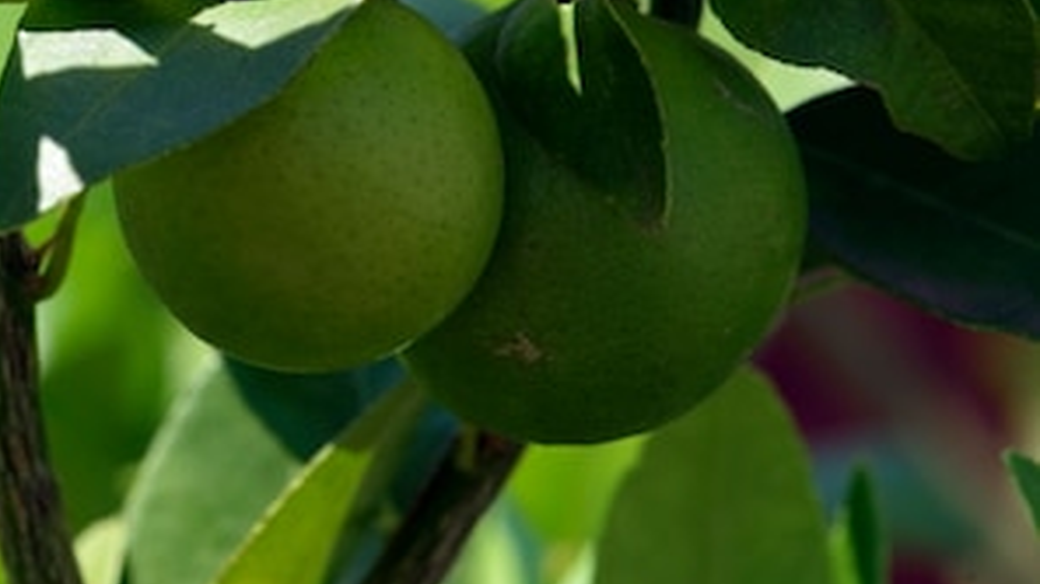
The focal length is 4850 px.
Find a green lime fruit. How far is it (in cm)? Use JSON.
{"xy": [625, 260], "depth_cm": 60.8}
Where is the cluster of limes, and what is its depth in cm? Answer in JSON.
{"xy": [386, 113], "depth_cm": 58.5}
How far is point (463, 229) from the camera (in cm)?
59.4
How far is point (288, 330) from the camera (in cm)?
58.8
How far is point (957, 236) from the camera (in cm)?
66.9
